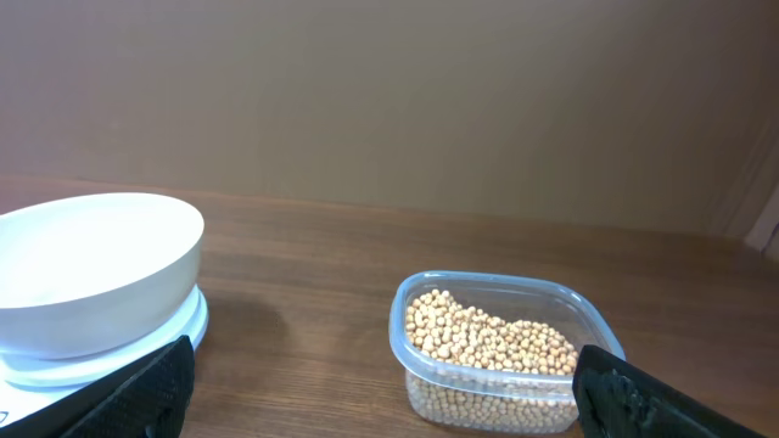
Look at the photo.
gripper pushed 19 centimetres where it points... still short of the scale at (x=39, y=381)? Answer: Nope.
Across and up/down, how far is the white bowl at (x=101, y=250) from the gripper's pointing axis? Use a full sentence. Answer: The alignment correction needed for the white bowl at (x=101, y=250) in the tool frame is 26.5 centimetres left and 10.6 centimetres down.
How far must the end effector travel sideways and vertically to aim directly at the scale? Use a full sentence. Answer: For the TCP to aim directly at the scale, the required in-plane correction is 22.9 centimetres left and 13.4 centimetres down.
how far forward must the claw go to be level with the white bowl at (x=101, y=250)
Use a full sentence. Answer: For the fingertips to be even with the white bowl at (x=101, y=250), the arm must advance 24.4 centimetres.
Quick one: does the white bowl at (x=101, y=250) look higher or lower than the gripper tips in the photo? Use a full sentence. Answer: The white bowl at (x=101, y=250) is higher in the photo.
